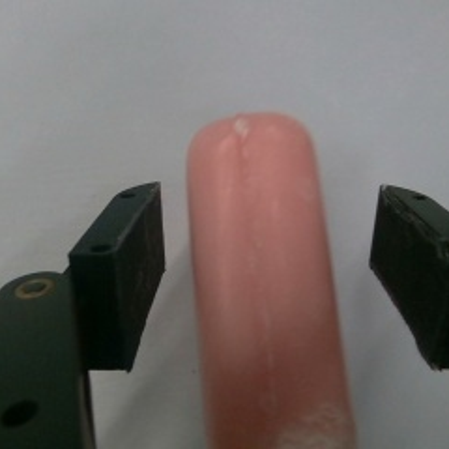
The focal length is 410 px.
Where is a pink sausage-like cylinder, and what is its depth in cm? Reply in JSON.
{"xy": [277, 403], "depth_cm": 7.5}
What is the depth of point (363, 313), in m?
0.133
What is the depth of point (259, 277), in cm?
8.0
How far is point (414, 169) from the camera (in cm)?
14.5
